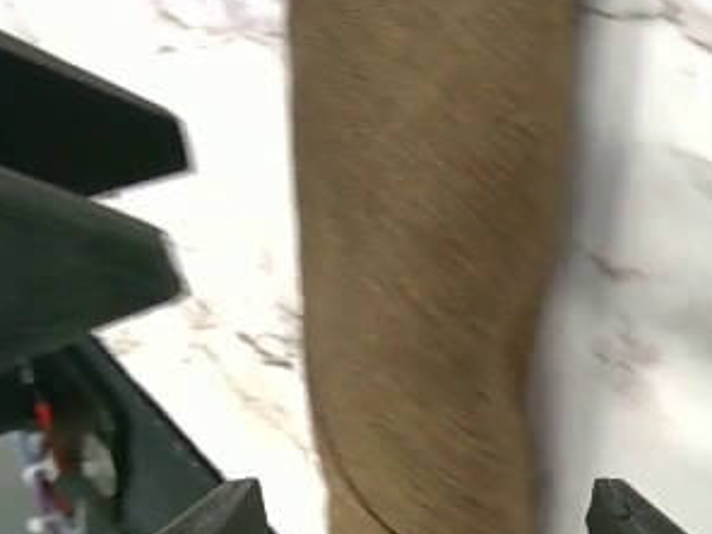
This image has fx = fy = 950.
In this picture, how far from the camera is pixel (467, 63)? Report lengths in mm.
160 mm, roughly.
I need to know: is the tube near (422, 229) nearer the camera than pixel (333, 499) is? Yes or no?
Yes
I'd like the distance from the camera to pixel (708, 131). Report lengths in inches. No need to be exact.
Estimated at 6 in.
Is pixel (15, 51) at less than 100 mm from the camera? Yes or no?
No
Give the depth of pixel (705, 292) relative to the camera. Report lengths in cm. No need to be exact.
Looks like 17 cm.
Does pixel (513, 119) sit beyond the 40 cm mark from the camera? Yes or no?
No
